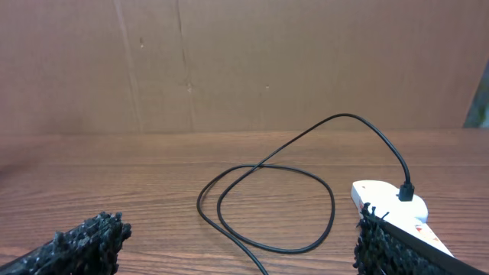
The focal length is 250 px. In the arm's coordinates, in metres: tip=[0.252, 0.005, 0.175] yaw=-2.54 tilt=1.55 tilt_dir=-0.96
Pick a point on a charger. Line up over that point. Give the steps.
Charger: at (406, 192)
Spot straight below the gripper: below the image
Error right in the image ≈ 0.182 m
Error up in the image ≈ 0.160 m
Image right, in the arm's axes = (cos(yaw), sin(yaw)) = (cos(-2.54), sin(-2.54)) = (-0.824, -0.566)
Image up, in the arm's axes = (-sin(yaw), cos(yaw)) = (0.566, -0.824)
Move = error right · image right + error up · image up = 0.182 · (-0.824, -0.566) + 0.160 · (0.566, -0.824) = (-0.059, -0.235) m
Target = tip + move = (0.252, 0.005) + (-0.059, -0.235) = (0.193, -0.230) m
Length of the move = √((-0.059)² + (-0.235)²) = 0.242 m
Already lined up (within 0.02 m)? 0.242 ≥ 0.02, so no
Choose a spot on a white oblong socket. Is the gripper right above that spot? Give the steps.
White oblong socket: at (390, 202)
Spot straight below the gripper: below the image
Error right in the image ≈ 0.168 m
Error up in the image ≈ 0.160 m
Image right, in the arm's axes = (cos(yaw), sin(yaw)) = (cos(-2.54), sin(-2.54)) = (-0.824, -0.566)
Image up, in the arm's axes = (-sin(yaw), cos(yaw)) = (0.566, -0.824)
Move = error right · image right + error up · image up = 0.168 · (-0.824, -0.566) + 0.160 · (0.566, -0.824) = (-0.048, -0.227) m
Target = tip + move = (0.252, 0.005) + (-0.048, -0.227) = (0.204, -0.222) m
Length of the move = √((-0.048)² + (-0.227)²) = 0.232 m
Lined up (within 0.02 m)? 0.232 ≥ 0.02, so no
